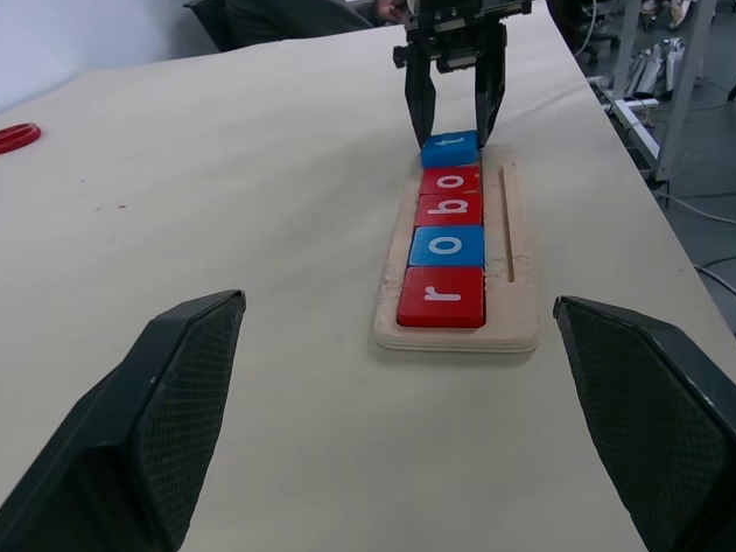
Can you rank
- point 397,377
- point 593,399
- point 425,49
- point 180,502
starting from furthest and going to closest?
point 425,49
point 397,377
point 593,399
point 180,502

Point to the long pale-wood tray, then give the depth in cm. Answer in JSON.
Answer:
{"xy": [512, 249], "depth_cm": 18.8}

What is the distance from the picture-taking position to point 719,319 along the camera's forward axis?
15.0cm

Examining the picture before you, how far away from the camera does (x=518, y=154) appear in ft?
0.869

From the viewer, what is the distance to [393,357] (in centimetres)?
16.5

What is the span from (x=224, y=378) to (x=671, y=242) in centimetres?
18.5

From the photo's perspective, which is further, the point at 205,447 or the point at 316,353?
the point at 316,353

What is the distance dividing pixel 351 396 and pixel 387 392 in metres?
0.012

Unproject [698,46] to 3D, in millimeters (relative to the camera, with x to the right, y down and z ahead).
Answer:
(863, -603, 1186)

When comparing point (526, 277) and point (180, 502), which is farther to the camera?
point (526, 277)

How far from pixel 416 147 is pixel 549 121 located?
8.6cm

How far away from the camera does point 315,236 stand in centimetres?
23.6

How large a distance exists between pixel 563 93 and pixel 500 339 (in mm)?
252

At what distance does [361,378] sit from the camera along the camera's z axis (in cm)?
15.9

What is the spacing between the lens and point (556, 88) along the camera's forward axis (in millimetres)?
340

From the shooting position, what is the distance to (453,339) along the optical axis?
0.516ft

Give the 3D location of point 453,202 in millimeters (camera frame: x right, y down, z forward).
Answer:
(41, -35, 221)

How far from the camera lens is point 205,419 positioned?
7.6 centimetres
